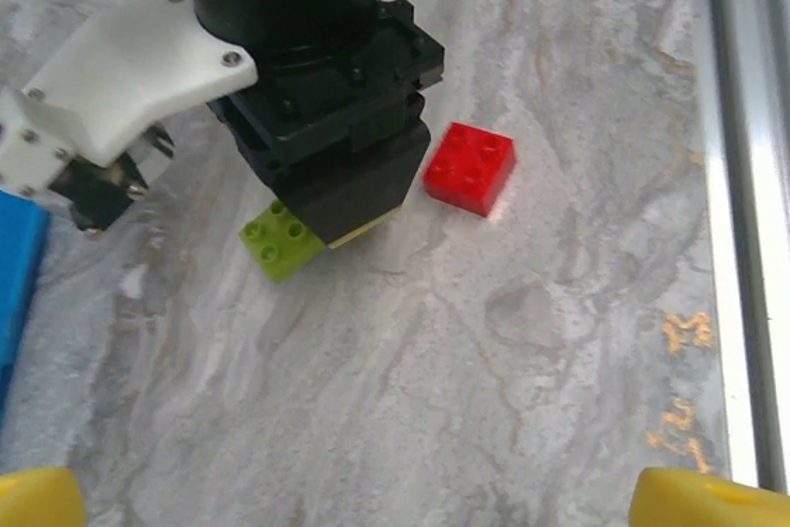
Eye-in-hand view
Give me the range from the camera to the green brick near (280, 243). [inches]
9.8 in
Please report the left/right offset of the green brick near (280, 243) from the gripper. [inches]
left: 1.3 in
